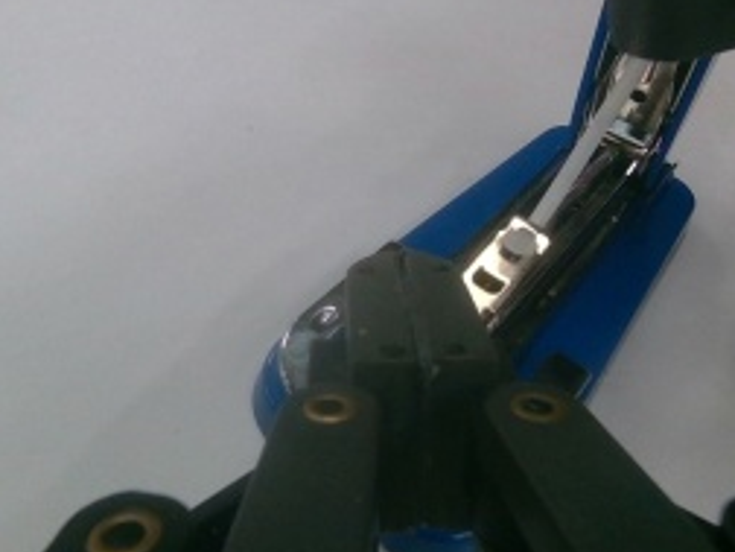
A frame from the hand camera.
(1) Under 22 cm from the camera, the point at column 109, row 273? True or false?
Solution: True.
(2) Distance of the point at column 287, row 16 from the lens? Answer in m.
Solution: Roughly 0.241 m.
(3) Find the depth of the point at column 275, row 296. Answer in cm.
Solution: Around 15.5 cm.
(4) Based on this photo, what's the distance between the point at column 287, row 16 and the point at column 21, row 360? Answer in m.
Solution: Roughly 0.165 m.
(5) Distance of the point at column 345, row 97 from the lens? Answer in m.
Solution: It's about 0.212 m away.
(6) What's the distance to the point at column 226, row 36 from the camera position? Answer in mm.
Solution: Maybe 226 mm.
